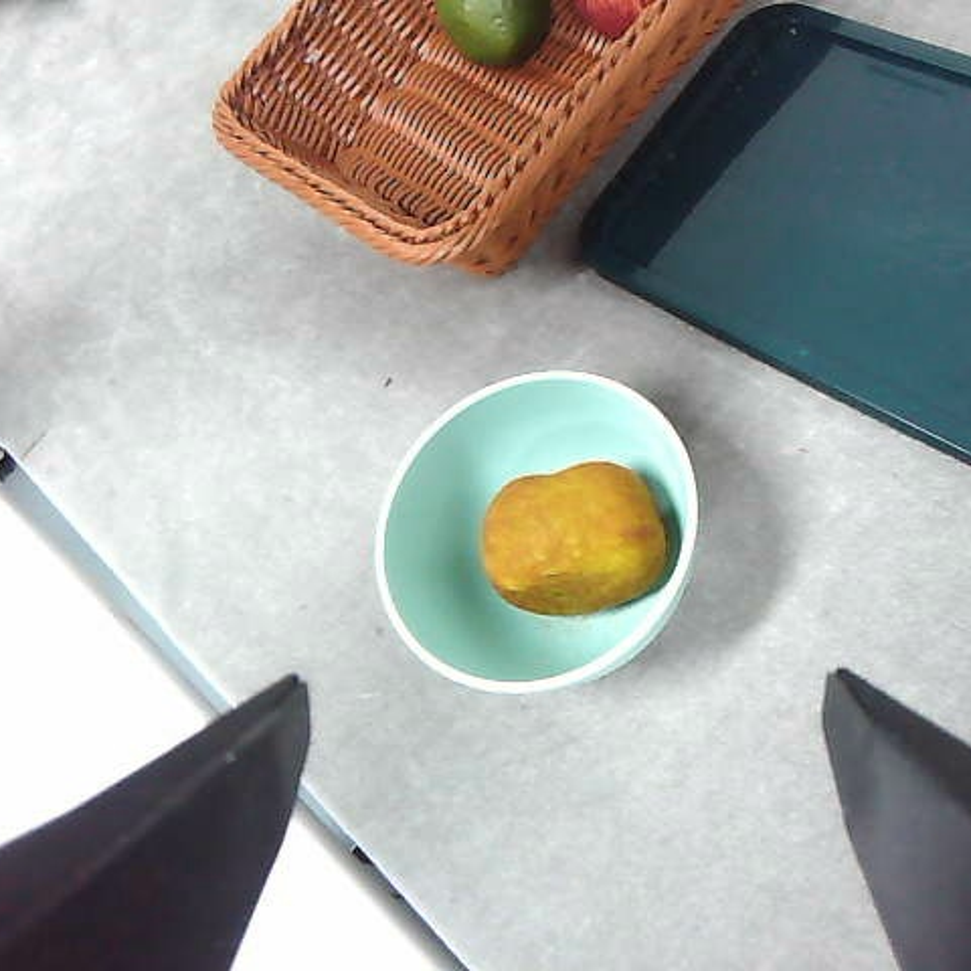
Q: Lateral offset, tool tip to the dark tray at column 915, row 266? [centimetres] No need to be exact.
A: Roughly 14 cm to the right for the dark tray at column 915, row 266.
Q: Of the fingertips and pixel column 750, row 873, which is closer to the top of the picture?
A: The fingertips are closer to the top edge than pixel column 750, row 873.
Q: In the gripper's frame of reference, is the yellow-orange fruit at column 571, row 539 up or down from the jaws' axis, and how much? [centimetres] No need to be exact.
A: The TCP, moving up or down in gripper coordinates to center on the yellow-orange fruit at column 571, row 539, needs to go 6 cm down.
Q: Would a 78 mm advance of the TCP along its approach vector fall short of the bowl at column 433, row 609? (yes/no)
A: yes
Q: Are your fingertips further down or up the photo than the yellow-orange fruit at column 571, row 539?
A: In the photo, the fingertips appear further down.
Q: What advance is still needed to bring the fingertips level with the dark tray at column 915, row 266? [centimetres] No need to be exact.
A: The dark tray at column 915, row 266: 27 cm.
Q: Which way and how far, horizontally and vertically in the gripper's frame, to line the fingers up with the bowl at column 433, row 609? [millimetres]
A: To line the gripper up with the bowl at column 433, row 609 in its own frame, it should move 48 mm to the left and 89 mm down.
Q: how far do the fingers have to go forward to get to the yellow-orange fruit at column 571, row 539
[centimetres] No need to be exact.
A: Roughly 19 cm ahead of the tips.
